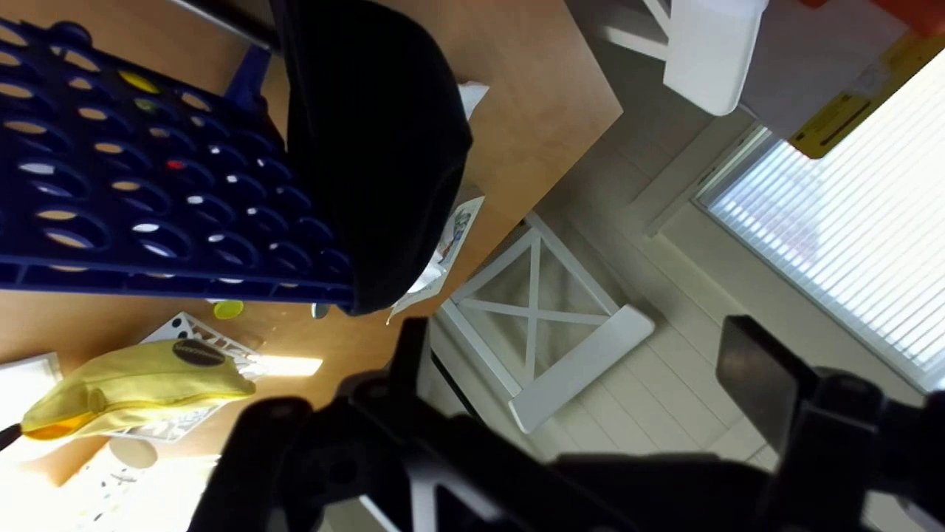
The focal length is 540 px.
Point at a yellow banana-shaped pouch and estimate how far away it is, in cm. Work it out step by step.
Position in the image: (141, 383)
Edges: (125, 348), (143, 426)
Span in pixels = sqrt((143 - 125)^2 + (426 - 348)^2) = 80 px
Physical span: about 8.5 cm
Depth = focal length * physical span / span in pixels = 540 * 8.5 / 80 = 57.4 cm
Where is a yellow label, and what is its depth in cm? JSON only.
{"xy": [839, 122], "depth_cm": 127.1}
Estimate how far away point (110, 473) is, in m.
0.627
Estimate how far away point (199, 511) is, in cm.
8.3
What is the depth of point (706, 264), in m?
1.418
